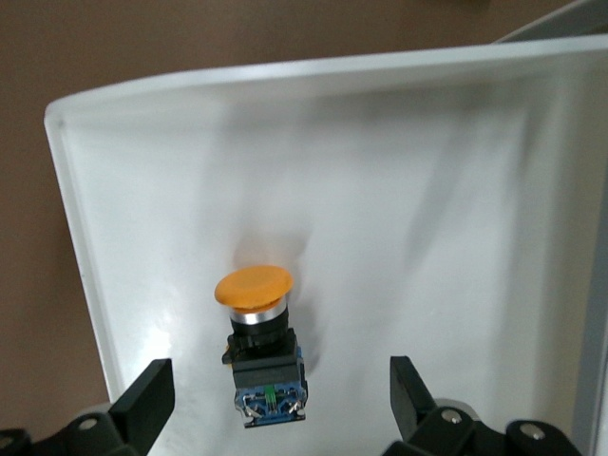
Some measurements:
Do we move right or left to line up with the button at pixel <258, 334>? Left, judging by the image.
